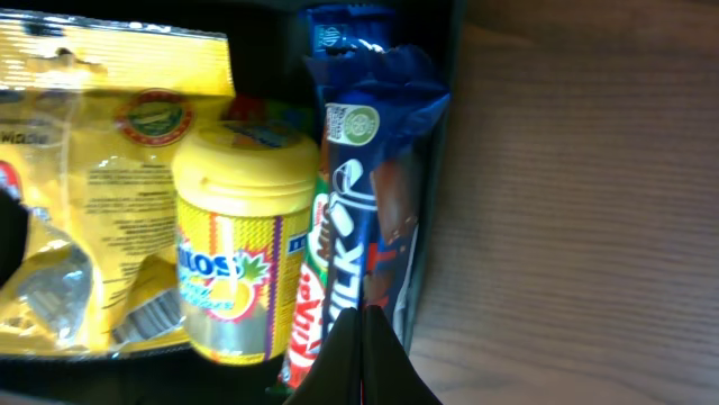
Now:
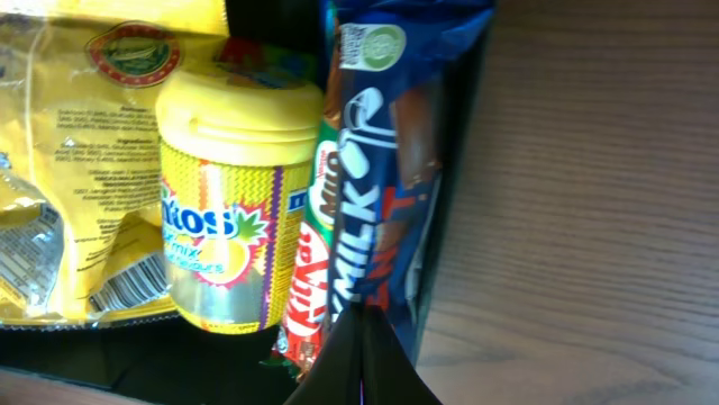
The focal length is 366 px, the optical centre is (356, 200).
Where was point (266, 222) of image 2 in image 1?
[269, 264]
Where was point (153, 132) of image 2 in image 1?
[169, 184]
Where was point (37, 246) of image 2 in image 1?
[67, 285]
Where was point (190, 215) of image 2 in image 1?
[202, 259]
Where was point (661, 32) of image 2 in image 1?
[620, 83]
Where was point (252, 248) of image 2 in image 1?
[256, 287]
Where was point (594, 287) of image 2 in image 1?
[580, 314]
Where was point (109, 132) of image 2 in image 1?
[132, 186]
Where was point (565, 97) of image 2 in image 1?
[540, 140]
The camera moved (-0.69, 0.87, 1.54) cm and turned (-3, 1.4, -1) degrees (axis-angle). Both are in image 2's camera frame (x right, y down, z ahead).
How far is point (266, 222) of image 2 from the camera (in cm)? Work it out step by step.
In image 1: (269, 264)
Lens distortion: small
With the camera's turn undone = (269, 264) rotated by (3, -1.4, 1) degrees = (259, 243)
Parallax in y = 243 − 222 = 21 px
Pixels from centre = 243 − 200 = 43 px
Depth = (focal length × move down − pixels from centre × move ahead) / parallax = (366 × 0.87 − 43 × 1.54) / 21 = (318.42 − 66.22) / 21 = 252.2 / 21 = 12.0 cm
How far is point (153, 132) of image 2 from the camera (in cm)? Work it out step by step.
In image 1: (169, 184)
Lens distortion: small
With the camera's turn undone = (169, 184) rotated by (3, -1.4, 1) degrees = (157, 161)
Parallax in y = 161 − 132 = 29 px
Pixels from centre = 161 − 200 = -39 px
Depth = (focal length × move down − pixels from centre × move ahead) / parallax = (366 × 0.87 − (-39) × 1.54) / 29 = (318.42 − (-60.06)) / 29 = 378.48 / 29 = 13.1 cm
